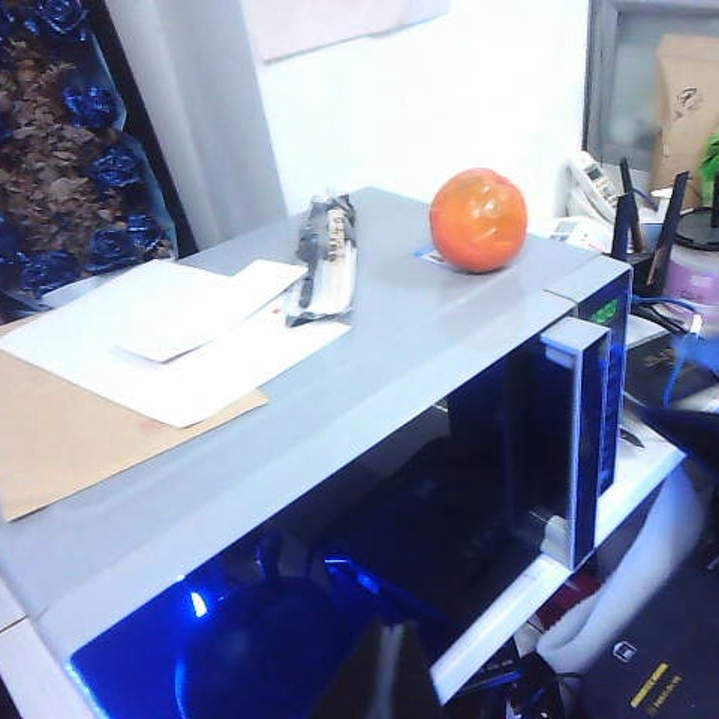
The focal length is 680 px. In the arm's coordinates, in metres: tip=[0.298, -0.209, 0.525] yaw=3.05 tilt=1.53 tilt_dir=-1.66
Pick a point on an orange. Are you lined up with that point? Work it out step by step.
Orange: at (477, 220)
Where the gripper would land if lowered straight down: below the image
Error right in the image ≈ 0.011 m
Error up in the image ≈ 0.413 m
Image right, in the arm's axes = (cos(yaw), sin(yaw)) = (cos(3.05), sin(3.05)) = (-0.996, 0.091)
Image up, in the arm's axes = (-sin(yaw), cos(yaw)) = (-0.091, -0.996)
Move = error right × image right + error up × image up = 0.011 × (-0.996, 0.091) + 0.413 × (-0.091, -0.996) = (-0.049, -0.410) m
Target = tip + move = (0.298, -0.209) + (-0.049, -0.410) = (0.249, -0.619) m
Length of the move = √((-0.049)² + (-0.410)²) = 0.413 m
Lined up (within 0.02 m)? 0.413 ≥ 0.02, so no
